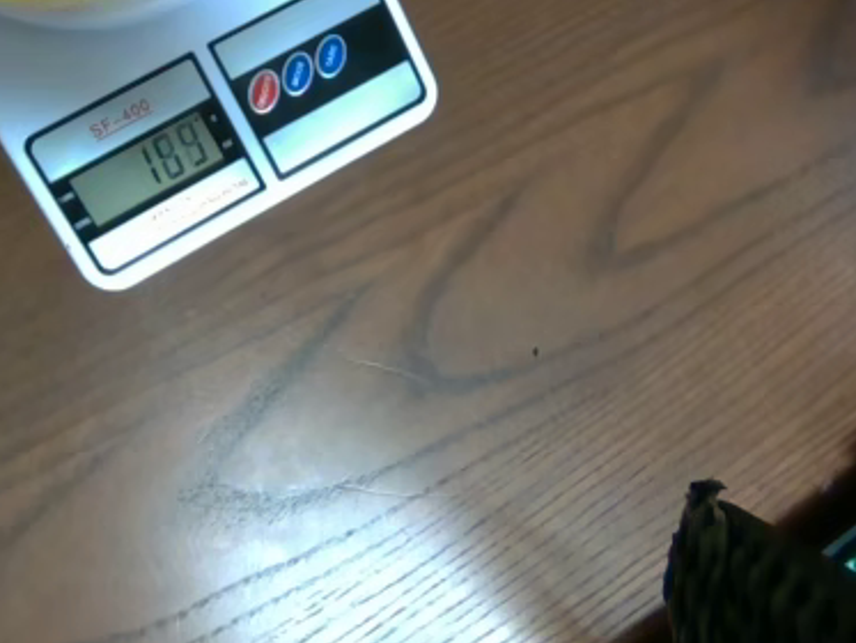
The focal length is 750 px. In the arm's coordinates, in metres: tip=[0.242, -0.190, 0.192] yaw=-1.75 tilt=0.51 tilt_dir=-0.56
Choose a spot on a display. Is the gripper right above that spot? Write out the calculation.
Display: pixel (164, 161)
Where the gripper would land: (222, 371)
Offset right in the picture ≈ -0.023 m
Offset up in the picture ≈ 0.078 m
Picture right, in the arm's axes = (cos(yaw), sin(yaw)) = (cos(-1.75), sin(-1.75)) = (-0.178, -0.984)
Picture up, in the arm's axes = (-sin(yaw), cos(yaw)) = (0.984, -0.178)
Move = offset right * picture right + offset up * picture up = -0.023 * (-0.178, -0.984) + 0.078 * (0.984, -0.178) = (0.081, 0.009) m
Target = tip + move = (0.242, -0.190) + (0.081, 0.009) = (0.323, -0.181) m
Length of the move = sqrt(0.081^2 + 0.009^2) = 0.081 m
Lined up (within 0.02 m)? 0.081 >= 0.02, so no
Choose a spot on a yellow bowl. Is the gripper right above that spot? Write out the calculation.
Yellow bowl: pixel (60, 12)
Where the gripper would land: (222, 371)
Offset right in the picture ≈ -0.057 m
Offset up in the picture ≈ 0.122 m
Picture right, in the arm's axes = (cos(yaw), sin(yaw)) = (cos(-1.75), sin(-1.75)) = (-0.178, -0.984)
Picture up, in the arm's axes = (-sin(yaw), cos(yaw)) = (0.984, -0.178)
Move = offset right * picture right + offset up * picture up = -0.057 * (-0.178, -0.984) + 0.122 * (0.984, -0.178) = (0.130, 0.034) m
Target = tip + move = (0.242, -0.190) + (0.130, 0.034) = (0.372, -0.156) m
Length of the move = sqrt(0.130^2 + 0.034^2) = 0.134 m
Lined up (within 0.02 m)? 0.134 >= 0.02, so no
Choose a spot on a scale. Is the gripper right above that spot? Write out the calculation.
Scale: pixel (173, 118)
Where the gripper would land: (222, 371)
Offset right in the picture ≈ -0.020 m
Offset up in the picture ≈ 0.094 m
Picture right, in the arm's axes = (cos(yaw), sin(yaw)) = (cos(-1.75), sin(-1.75)) = (-0.178, -0.984)
Picture up, in the arm's axes = (-sin(yaw), cos(yaw)) = (0.984, -0.178)
Move = offset right * picture right + offset up * picture up = -0.020 * (-0.178, -0.984) + 0.094 * (0.984, -0.178) = (0.096, 0.003) m
Target = tip + move = (0.242, -0.190) + (0.096, 0.003) = (0.338, -0.187) m
Length of the move = sqrt(0.096^2 + 0.003^2) = 0.096 m
Lined up (within 0.02 m)? 0.096 >= 0.02, so no
